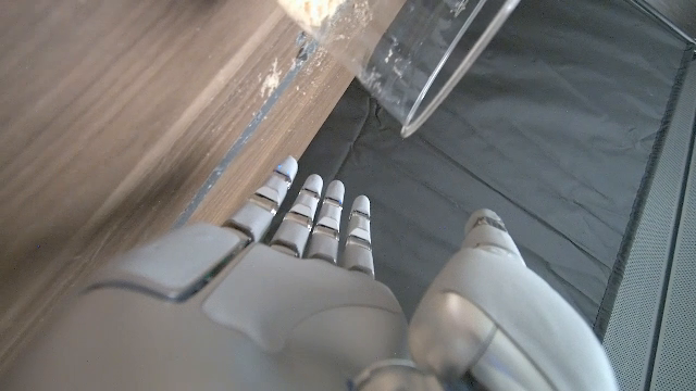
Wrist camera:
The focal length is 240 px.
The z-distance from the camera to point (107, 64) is 4 inches.
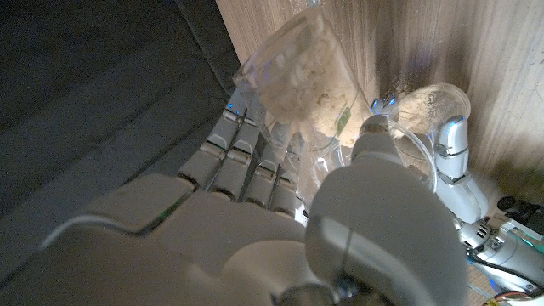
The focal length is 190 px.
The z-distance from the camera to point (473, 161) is 11 inches.
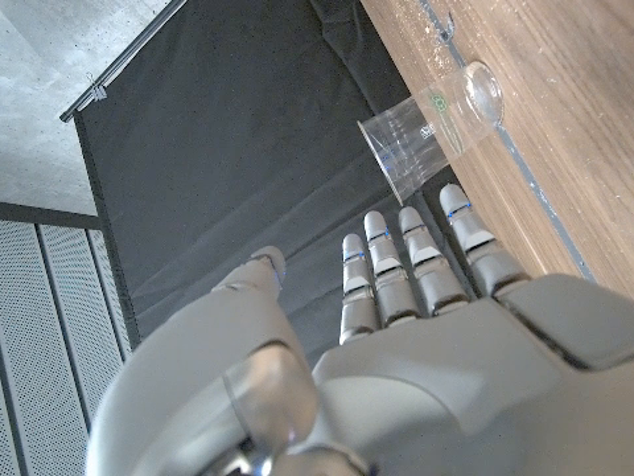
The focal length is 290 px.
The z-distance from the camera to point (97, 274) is 63 inches.
